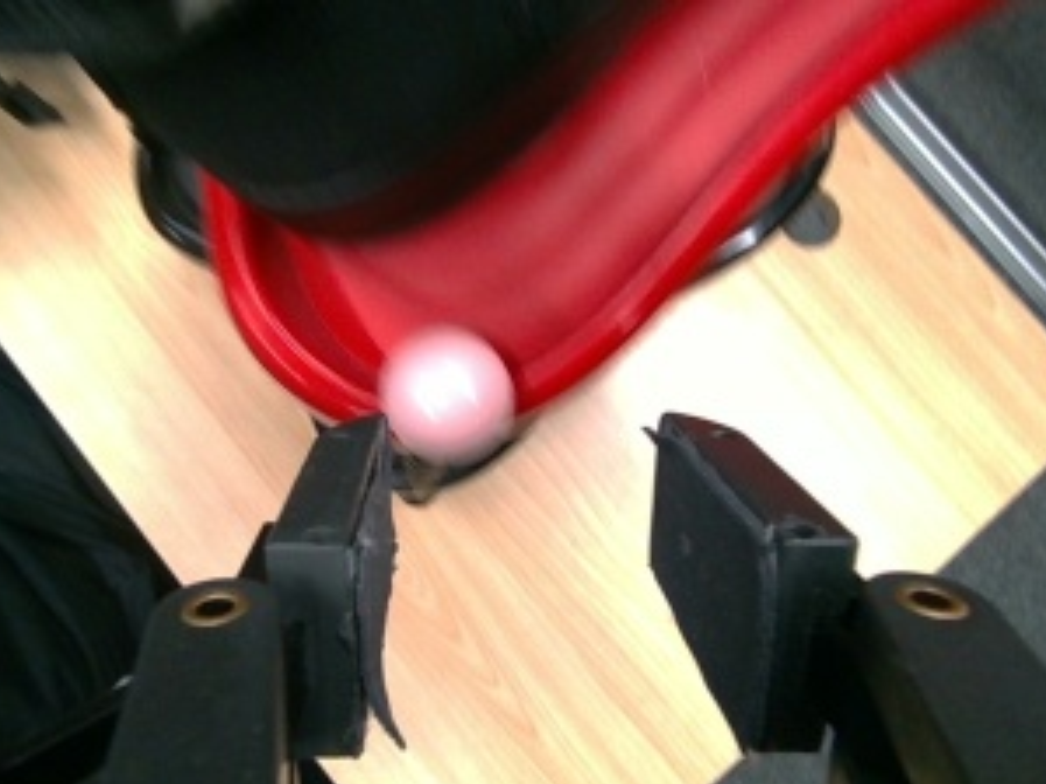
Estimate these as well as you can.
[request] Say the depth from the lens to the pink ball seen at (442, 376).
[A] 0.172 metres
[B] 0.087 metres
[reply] [A]
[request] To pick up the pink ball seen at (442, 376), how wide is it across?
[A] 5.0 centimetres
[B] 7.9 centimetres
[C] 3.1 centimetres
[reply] [C]
